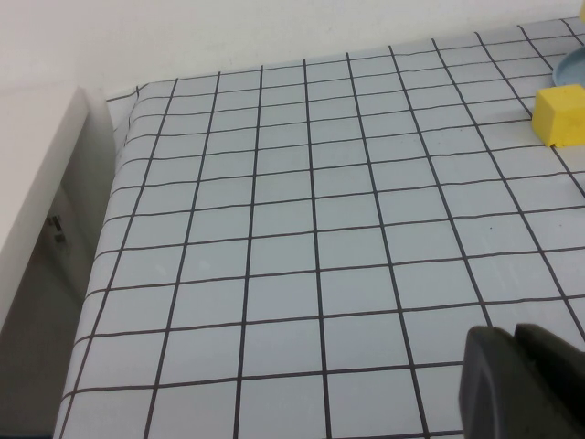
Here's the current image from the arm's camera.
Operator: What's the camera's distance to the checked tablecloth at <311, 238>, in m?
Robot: 0.389 m or so.
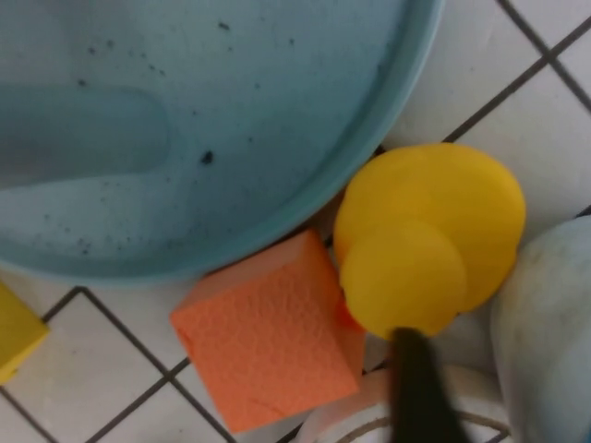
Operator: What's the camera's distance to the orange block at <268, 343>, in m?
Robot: 0.141 m or so.
